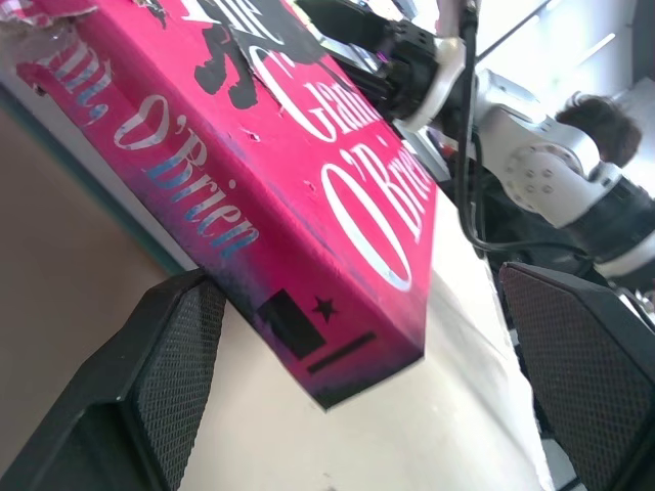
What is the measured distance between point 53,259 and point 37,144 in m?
0.039

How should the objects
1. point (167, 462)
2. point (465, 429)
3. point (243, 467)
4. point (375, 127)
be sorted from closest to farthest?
point (167, 462) → point (243, 467) → point (375, 127) → point (465, 429)

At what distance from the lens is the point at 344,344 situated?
81 millimetres

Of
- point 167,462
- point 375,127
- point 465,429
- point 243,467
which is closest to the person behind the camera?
point 167,462

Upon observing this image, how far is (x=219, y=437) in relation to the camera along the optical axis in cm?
10.5

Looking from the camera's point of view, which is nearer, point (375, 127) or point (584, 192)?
point (375, 127)

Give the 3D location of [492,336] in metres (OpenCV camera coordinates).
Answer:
(0.145, 0.078, 0.352)

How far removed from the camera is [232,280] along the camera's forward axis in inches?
3.22

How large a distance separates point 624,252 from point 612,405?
0.250 meters

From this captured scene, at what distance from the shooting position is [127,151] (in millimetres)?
78

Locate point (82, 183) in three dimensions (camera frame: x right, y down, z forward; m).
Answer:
(-0.072, -0.019, 0.118)

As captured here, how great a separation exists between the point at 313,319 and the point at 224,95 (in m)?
0.050

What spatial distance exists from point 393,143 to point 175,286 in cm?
12.0

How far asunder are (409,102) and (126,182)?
0.643 feet

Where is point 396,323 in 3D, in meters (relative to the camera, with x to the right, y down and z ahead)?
(0.014, 0.015, 0.081)

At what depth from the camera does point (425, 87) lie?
0.235 metres

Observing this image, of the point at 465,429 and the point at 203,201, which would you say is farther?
the point at 465,429

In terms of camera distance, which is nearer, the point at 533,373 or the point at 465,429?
the point at 533,373

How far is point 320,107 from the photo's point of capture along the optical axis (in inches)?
5.06

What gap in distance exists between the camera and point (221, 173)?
76 millimetres

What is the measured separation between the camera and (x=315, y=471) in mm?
126

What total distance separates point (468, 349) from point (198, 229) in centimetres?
27.4

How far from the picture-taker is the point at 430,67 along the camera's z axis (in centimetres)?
23.2
